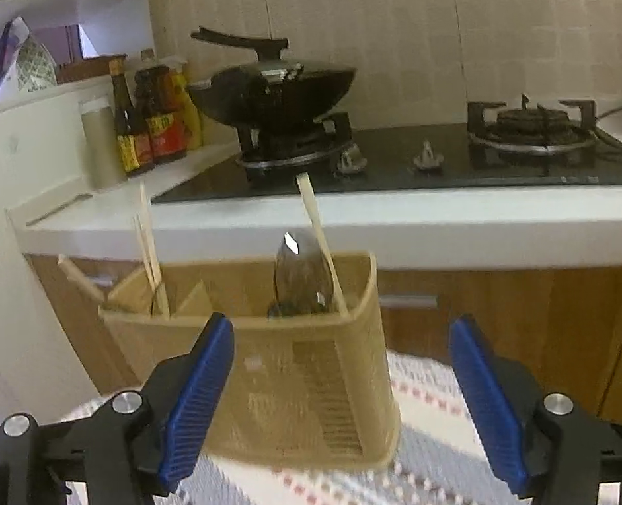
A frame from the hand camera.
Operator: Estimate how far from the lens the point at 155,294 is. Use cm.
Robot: 30.1
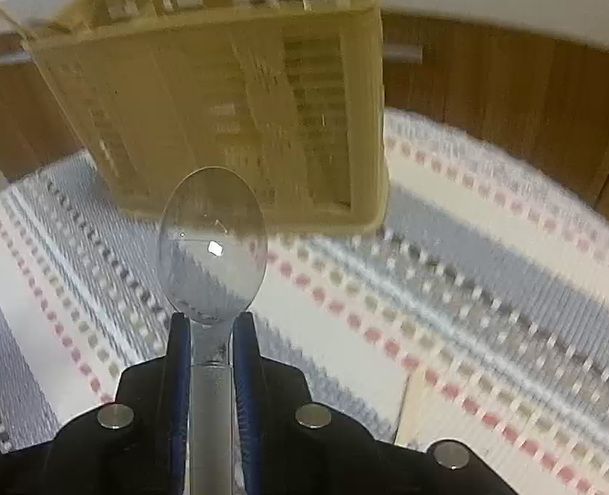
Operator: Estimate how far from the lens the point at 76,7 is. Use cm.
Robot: 22.0
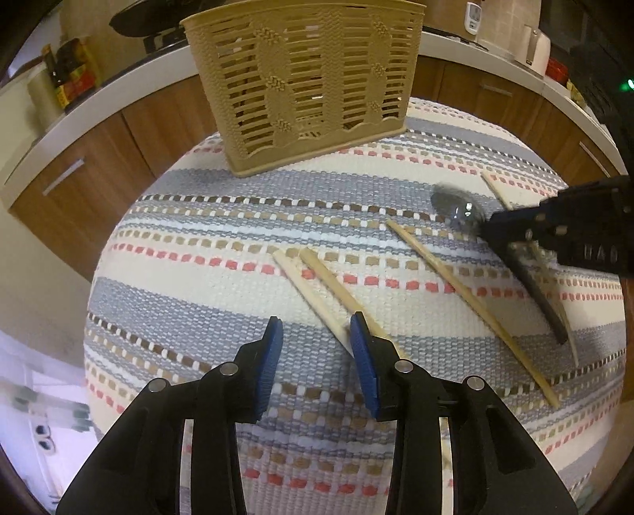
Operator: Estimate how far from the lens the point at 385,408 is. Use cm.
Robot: 6.0
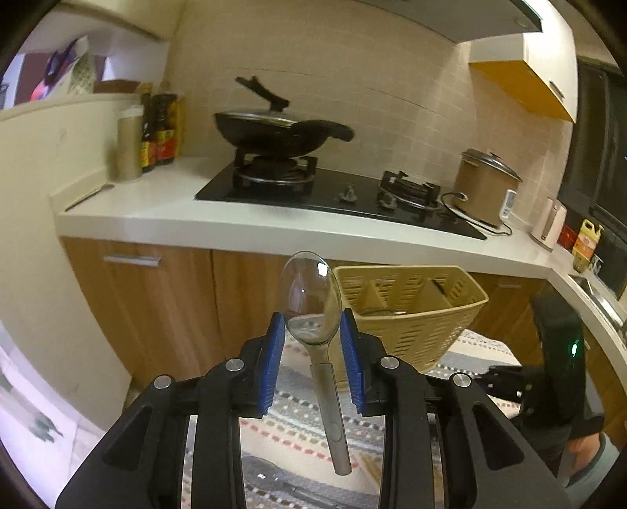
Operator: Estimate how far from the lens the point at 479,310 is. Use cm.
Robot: 23.4
